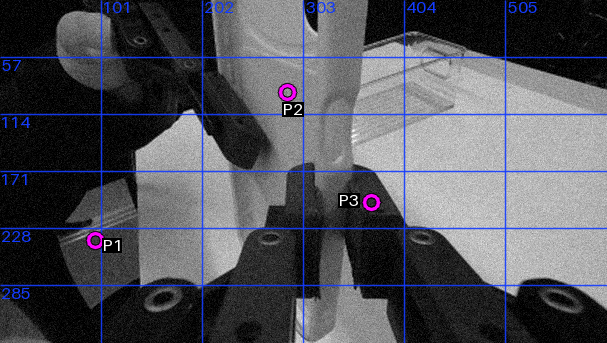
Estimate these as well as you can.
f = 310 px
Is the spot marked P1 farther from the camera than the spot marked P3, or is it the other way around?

spot marked P1

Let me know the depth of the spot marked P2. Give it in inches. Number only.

3.8

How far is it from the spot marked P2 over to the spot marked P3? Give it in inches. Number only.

1.7

